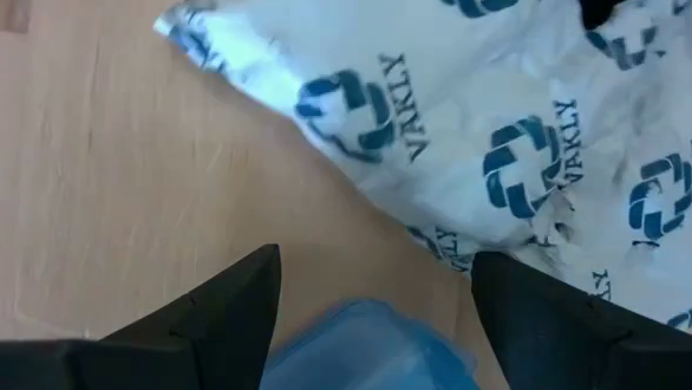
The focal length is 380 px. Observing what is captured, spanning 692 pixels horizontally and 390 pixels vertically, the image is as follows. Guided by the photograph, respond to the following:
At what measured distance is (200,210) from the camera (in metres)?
0.105

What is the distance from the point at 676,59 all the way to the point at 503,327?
3.43 inches

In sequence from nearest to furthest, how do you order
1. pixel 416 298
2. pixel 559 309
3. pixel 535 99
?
pixel 559 309 → pixel 535 99 → pixel 416 298

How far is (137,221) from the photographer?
99 mm

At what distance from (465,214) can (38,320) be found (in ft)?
0.351

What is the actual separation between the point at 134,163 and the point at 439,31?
8.2 centimetres

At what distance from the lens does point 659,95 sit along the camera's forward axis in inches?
4.06

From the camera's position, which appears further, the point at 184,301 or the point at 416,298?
the point at 416,298

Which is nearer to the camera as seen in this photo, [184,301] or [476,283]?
[184,301]

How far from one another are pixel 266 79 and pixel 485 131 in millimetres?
51

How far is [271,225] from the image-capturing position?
0.367 ft

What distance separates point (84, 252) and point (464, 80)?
4.01 inches

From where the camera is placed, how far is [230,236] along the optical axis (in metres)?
0.108

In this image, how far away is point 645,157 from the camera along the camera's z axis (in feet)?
0.334

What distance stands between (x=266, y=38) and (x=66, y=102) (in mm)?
56

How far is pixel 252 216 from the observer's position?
110 millimetres

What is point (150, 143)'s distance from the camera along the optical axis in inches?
3.94

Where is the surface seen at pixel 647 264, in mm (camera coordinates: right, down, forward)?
(84, 19, 106)

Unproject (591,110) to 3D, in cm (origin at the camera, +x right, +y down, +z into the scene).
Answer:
(6.1, -2.1, 9.5)

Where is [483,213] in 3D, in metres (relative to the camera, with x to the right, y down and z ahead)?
(0.032, 0.004, 0.090)

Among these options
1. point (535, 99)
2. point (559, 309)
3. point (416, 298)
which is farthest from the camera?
point (416, 298)

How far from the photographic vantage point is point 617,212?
0.101 m

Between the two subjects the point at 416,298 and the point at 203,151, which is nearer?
the point at 203,151
